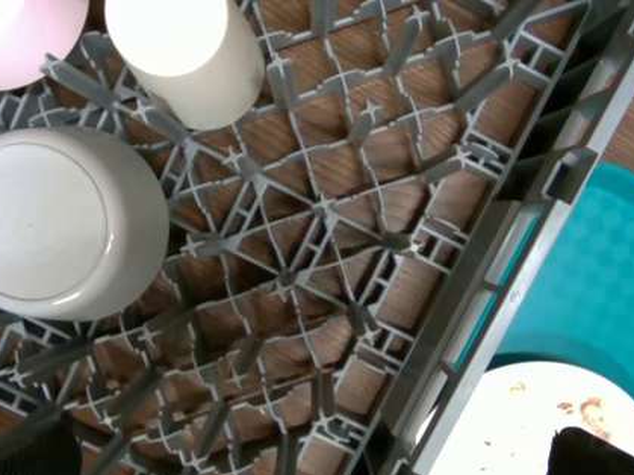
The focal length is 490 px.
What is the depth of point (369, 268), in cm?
34.4
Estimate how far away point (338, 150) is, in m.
0.337
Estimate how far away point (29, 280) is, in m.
0.254
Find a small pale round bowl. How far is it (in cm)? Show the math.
Pixel: (53, 204)
Endpoints: (55, 129), (55, 318)
Size in the image = 318 − 129 = 189 px
Actual size ≈ 9.9 cm
Depth = focal length × actual size ÷ size in the image = 490 × 9.9 ÷ 189 = 25.7 cm
